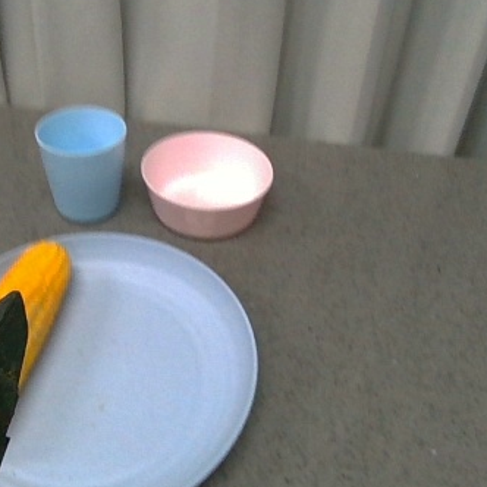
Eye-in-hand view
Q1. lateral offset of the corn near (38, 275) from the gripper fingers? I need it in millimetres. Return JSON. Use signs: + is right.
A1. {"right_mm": -128}

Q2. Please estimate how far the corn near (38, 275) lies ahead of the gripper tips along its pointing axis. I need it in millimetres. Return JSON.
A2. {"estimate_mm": 245}

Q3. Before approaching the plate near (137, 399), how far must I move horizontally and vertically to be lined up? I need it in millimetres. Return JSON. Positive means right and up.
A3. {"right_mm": -54, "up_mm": -247}

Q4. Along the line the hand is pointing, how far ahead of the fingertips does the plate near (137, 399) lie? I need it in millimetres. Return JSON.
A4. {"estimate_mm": 180}

